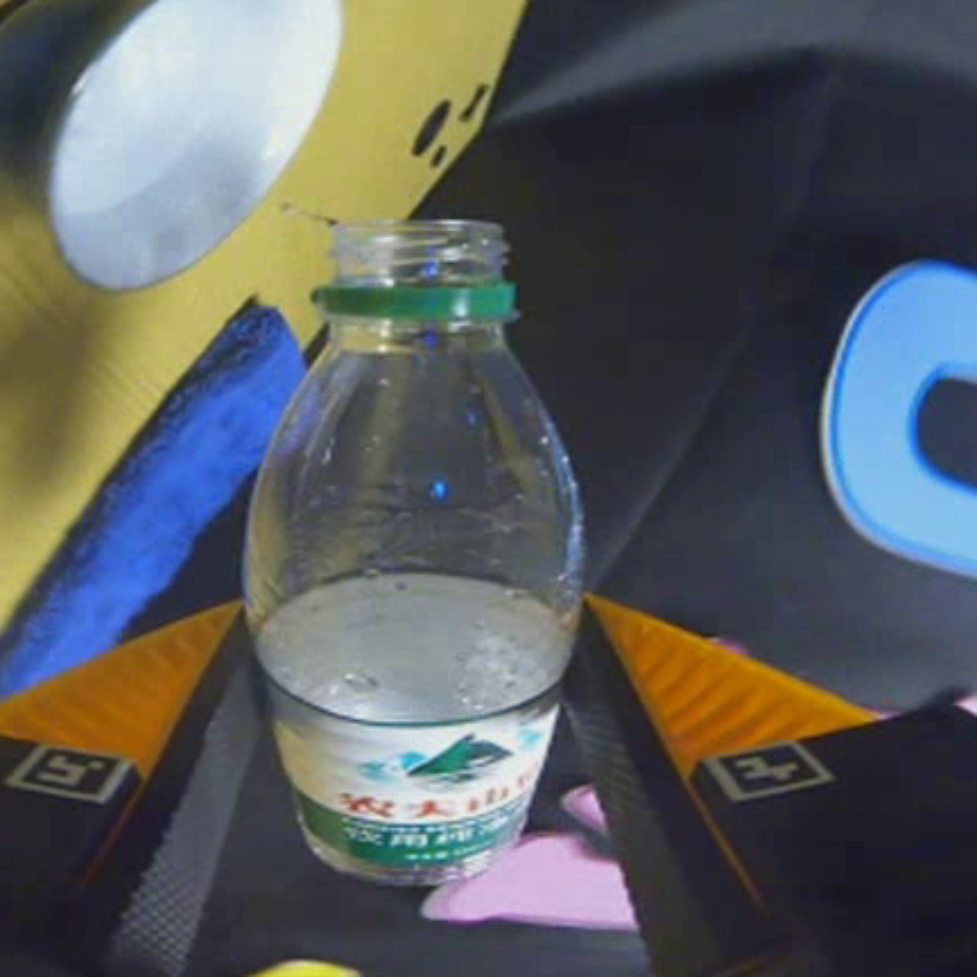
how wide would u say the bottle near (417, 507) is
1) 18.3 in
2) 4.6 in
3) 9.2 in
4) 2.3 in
4)
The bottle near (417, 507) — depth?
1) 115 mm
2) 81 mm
1)
